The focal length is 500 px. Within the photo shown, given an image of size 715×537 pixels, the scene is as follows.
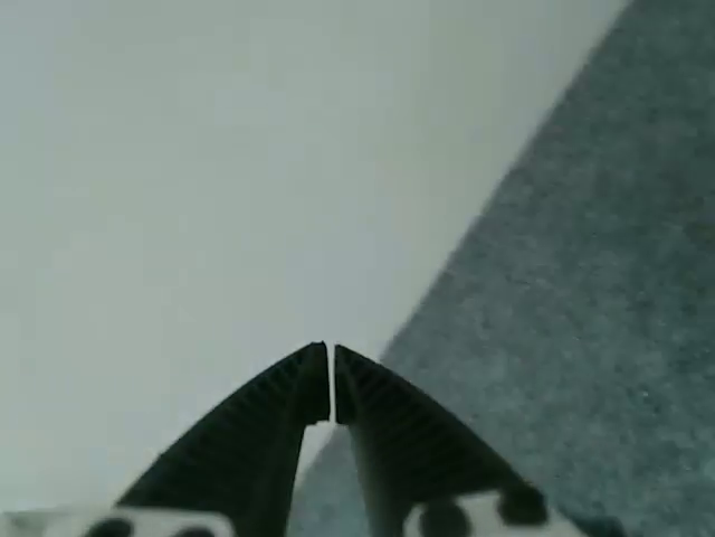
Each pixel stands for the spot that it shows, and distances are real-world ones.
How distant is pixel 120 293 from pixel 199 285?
0.058 meters

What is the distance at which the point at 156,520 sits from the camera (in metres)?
0.072

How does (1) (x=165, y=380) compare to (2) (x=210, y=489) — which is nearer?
(2) (x=210, y=489)

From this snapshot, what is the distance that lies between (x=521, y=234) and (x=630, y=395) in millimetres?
174

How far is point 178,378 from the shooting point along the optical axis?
44.2 centimetres

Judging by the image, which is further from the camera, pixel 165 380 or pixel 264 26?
pixel 165 380

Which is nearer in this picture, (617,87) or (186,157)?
(186,157)

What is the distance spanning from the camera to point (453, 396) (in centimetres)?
46.4

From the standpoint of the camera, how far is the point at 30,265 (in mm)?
342

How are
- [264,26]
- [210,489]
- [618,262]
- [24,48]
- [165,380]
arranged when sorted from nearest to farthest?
[210,489] < [24,48] < [264,26] < [618,262] < [165,380]

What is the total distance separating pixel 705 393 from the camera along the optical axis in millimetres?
311

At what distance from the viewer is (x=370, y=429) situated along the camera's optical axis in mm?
102

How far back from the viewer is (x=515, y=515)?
0.240 ft

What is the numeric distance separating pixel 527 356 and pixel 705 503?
0.154 m

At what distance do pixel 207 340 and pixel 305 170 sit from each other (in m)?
0.169

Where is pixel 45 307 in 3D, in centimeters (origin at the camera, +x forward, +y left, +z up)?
(36.0, 22.0, -2.7)

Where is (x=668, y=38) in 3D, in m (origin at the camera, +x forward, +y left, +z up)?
(0.412, -0.256, 0.189)

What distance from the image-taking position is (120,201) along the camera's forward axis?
34.7 centimetres

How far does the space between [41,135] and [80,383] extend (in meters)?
0.198

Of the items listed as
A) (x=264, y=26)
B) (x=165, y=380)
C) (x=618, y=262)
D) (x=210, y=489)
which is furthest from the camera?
(x=165, y=380)

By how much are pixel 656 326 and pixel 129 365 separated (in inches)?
15.70

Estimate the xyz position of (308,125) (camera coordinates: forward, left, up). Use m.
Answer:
(0.376, 0.035, 0.107)

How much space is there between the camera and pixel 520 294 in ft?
1.456
